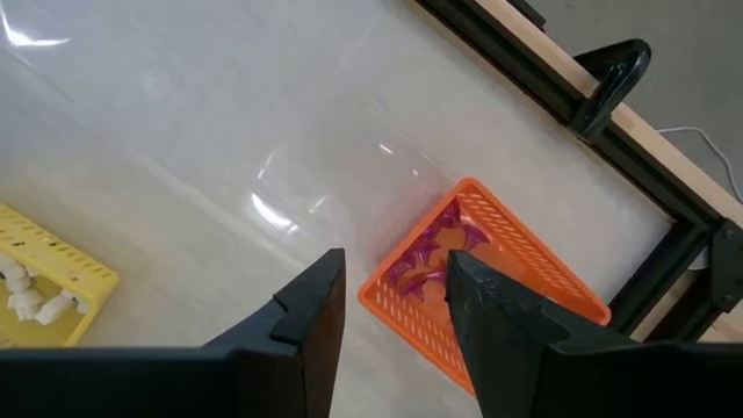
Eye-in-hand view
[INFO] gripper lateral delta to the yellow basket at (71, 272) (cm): left 21.1
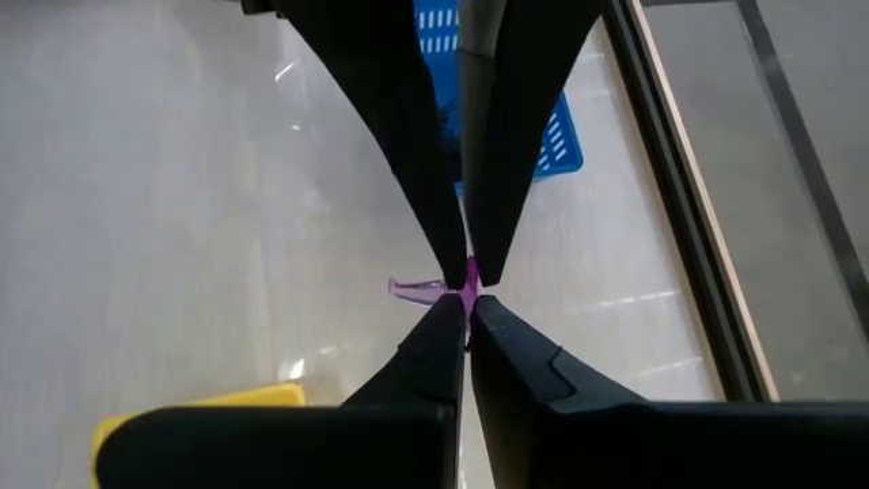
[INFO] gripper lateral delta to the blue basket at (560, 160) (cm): right 8.3
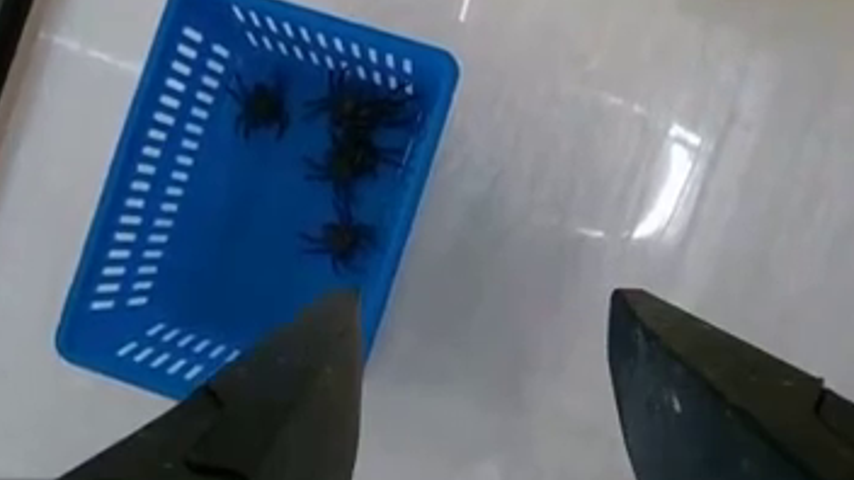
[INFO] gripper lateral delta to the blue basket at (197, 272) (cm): left 10.7
